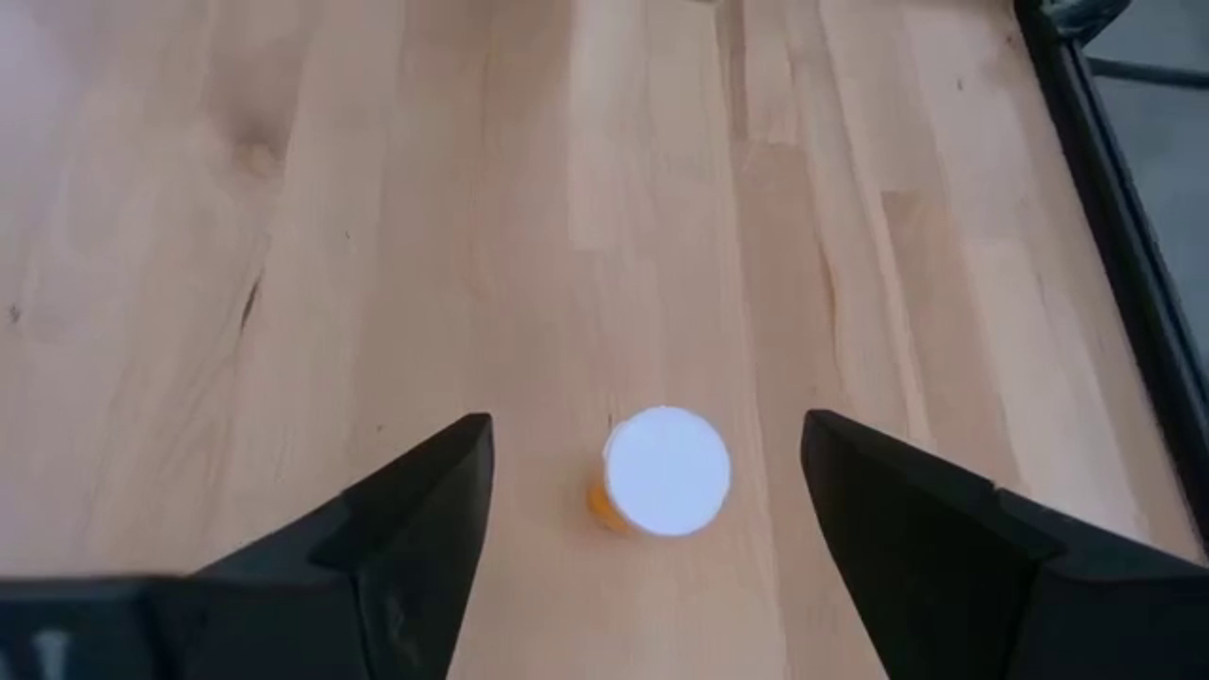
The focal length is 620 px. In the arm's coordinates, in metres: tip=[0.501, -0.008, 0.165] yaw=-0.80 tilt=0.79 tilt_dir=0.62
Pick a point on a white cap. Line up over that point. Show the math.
White cap: pixel (665, 450)
Spot straight below the gripper: (569, 542)
Offset right in the image ≈ 0.027 m
Offset up in the image ≈ 0.024 m
Image right, in the arm's axes = (cos(yaw), sin(yaw)) = (cos(-0.80), sin(-0.80)) = (0.697, -0.717)
Image up, in the arm's axes = (-sin(yaw), cos(yaw)) = (0.717, 0.697)
Move = offset right × image right + offset up × image up = 0.027 × (0.697, -0.717) + 0.024 × (0.717, 0.697) = (0.036, -0.003) m
Target = tip + move = (0.501, -0.008) + (0.036, -0.003) = (0.537, -0.011) m
Length of the move = √(0.036² + (-0.003)²) = 0.036 m
Lined up before moving (within 0.02 m)? 0.036 ≥ 0.02, so no
